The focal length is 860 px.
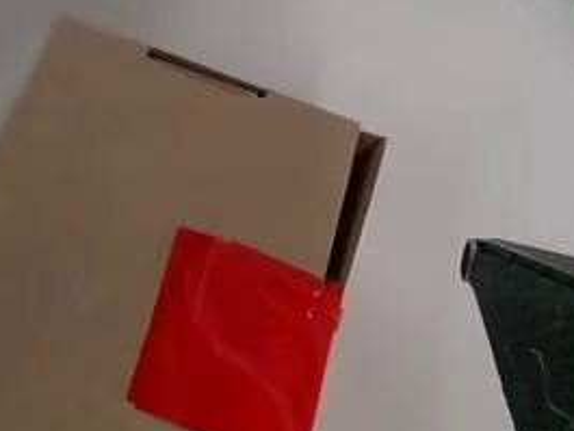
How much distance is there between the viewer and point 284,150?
219mm

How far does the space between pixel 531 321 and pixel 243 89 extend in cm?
14.4

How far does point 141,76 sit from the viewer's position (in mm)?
217

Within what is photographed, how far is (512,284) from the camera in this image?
0.097 meters

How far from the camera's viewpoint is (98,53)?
0.216 meters

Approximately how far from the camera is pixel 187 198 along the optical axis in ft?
0.668

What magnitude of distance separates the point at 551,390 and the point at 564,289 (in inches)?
0.40

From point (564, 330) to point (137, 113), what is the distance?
0.145 m

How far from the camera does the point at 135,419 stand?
0.172 m

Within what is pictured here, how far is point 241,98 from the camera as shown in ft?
0.733

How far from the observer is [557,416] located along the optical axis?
0.088 metres

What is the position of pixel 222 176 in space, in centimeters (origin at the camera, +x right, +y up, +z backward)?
(-1.6, 1.0, -21.0)

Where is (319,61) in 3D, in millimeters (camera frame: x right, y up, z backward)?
(11, 55, -313)

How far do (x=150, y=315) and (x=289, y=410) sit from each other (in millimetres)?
36

